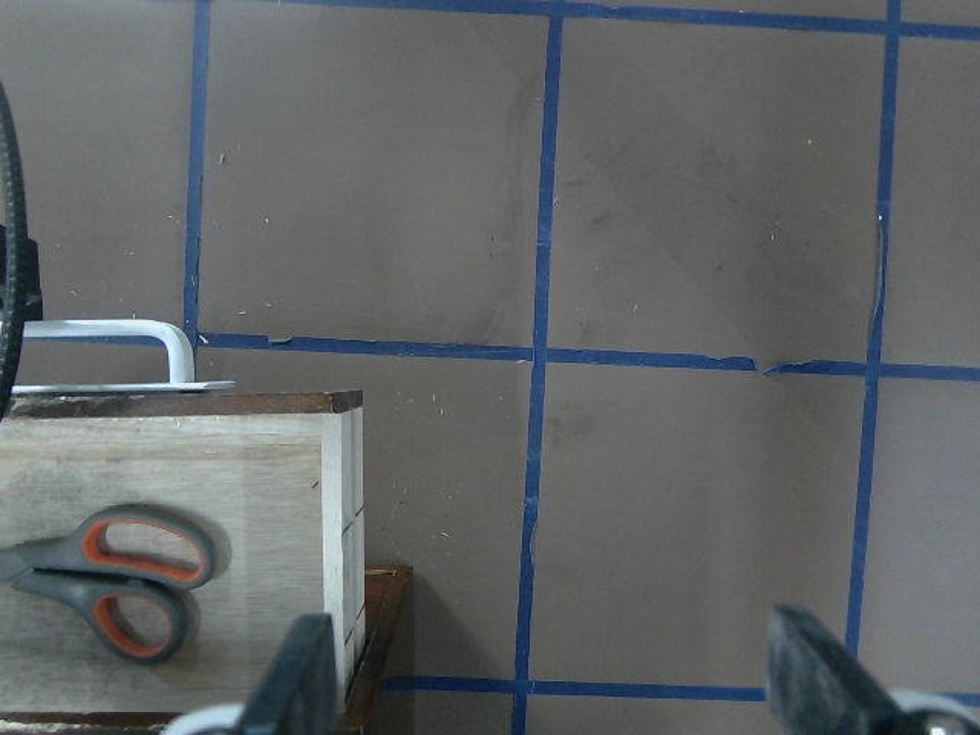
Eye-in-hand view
the scissors seen at [107, 582] observed depth	34 centimeters
gripper lateral delta to the scissors seen at [107, 582]	left by 20 centimeters
